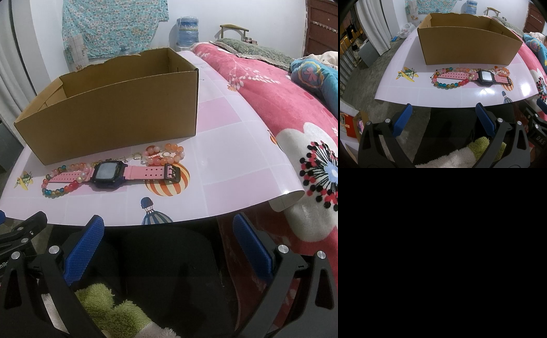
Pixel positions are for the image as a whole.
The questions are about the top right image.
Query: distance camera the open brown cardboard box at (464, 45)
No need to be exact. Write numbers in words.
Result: sixteen centimetres
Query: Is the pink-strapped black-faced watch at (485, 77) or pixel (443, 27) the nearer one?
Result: pixel (443, 27)
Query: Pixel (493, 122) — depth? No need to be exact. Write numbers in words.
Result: six centimetres
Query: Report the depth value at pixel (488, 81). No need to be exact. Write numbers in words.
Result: seventeen centimetres
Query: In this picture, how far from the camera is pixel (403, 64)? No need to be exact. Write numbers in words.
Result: twenty-three centimetres
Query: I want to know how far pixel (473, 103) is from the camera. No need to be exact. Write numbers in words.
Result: sixteen centimetres
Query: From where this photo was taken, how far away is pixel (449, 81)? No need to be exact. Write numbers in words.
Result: nineteen centimetres
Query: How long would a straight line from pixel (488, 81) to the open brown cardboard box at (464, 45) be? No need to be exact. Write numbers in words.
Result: ten centimetres
